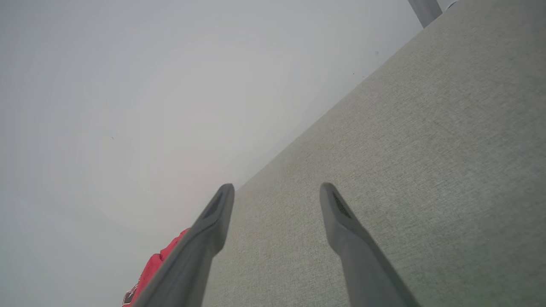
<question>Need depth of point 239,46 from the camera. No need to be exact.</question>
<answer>0.48 m.</answer>
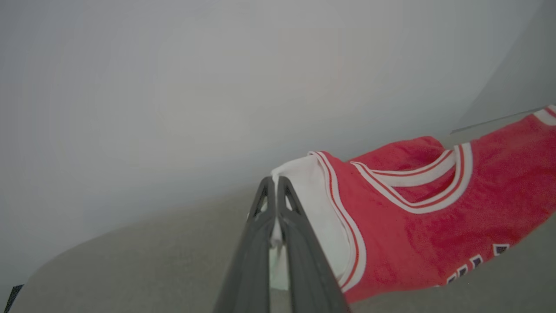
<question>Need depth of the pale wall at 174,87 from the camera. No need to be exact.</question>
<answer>0.28 m.</answer>
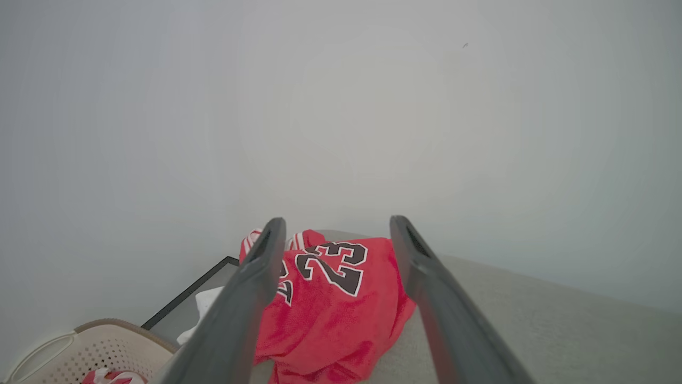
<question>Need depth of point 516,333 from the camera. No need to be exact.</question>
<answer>0.30 m.</answer>
